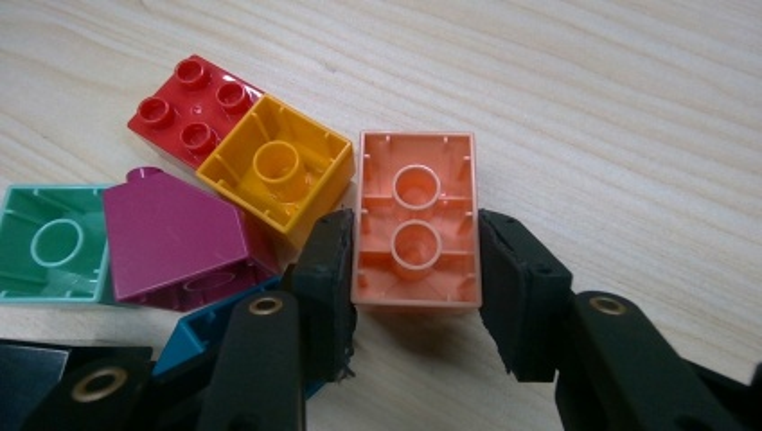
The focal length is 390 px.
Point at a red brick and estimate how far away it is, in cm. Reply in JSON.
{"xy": [189, 103], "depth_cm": 11.9}
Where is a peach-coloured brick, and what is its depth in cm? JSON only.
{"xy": [416, 232], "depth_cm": 8.9}
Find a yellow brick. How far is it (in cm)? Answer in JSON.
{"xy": [275, 169], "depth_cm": 11.5}
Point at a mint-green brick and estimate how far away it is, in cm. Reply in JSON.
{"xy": [51, 243], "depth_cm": 10.6}
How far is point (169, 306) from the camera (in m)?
0.105
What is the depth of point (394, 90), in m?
0.143
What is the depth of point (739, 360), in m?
0.113
